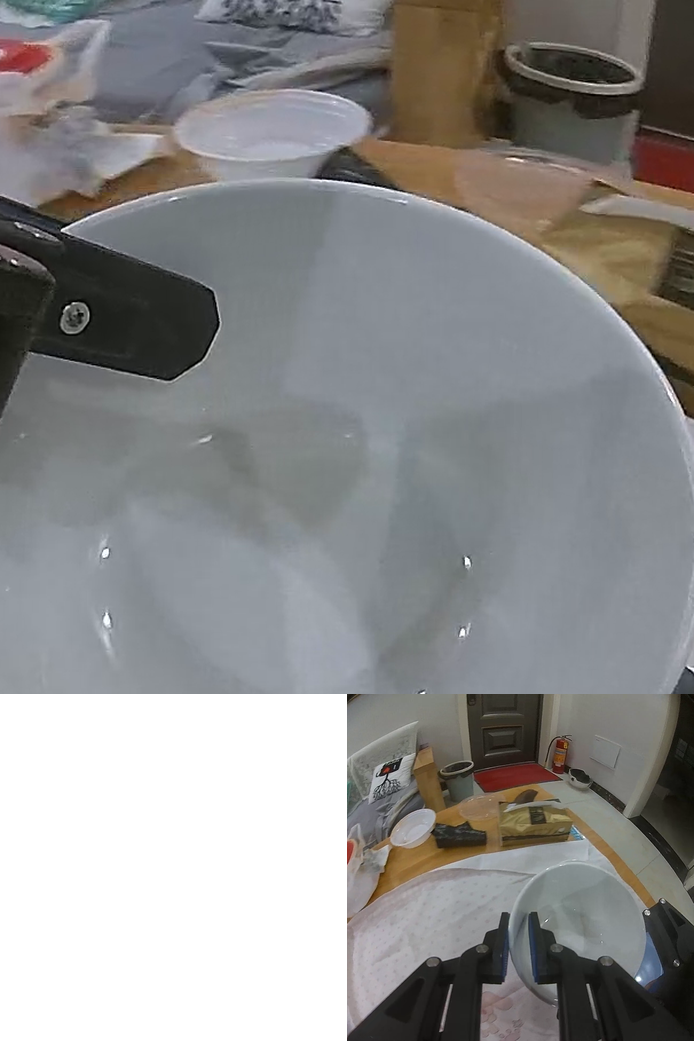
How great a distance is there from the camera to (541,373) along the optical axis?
11.5 centimetres

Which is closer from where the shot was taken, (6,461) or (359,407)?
(6,461)

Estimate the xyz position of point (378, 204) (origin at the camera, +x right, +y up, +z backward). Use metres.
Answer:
(0.006, 0.024, -0.117)

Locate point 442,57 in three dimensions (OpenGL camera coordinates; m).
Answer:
(0.131, 0.371, -0.846)

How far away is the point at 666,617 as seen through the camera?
0.080 m

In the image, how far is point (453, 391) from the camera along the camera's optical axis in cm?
12.5

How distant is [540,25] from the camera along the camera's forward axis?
1387mm

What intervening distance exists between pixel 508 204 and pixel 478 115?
575mm

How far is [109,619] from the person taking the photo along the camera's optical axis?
0.102 meters

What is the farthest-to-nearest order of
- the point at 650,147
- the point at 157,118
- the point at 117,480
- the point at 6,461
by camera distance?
1. the point at 650,147
2. the point at 157,118
3. the point at 117,480
4. the point at 6,461

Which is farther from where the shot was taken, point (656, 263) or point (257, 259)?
point (656, 263)

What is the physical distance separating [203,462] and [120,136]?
399 millimetres

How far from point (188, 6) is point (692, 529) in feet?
4.774

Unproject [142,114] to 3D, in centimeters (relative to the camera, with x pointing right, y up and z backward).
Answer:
(-26.3, 31.0, -86.2)

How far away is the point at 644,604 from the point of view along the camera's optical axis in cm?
8.5

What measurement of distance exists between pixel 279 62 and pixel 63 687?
100.8cm

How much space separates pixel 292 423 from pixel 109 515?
38 mm

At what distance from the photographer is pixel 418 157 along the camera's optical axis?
48.8 centimetres

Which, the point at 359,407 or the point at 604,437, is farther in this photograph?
the point at 359,407

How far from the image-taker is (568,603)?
98 millimetres

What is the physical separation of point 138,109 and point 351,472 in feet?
2.812

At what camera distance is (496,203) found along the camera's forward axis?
17.03 inches

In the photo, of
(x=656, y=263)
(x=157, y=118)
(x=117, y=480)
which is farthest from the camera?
(x=157, y=118)
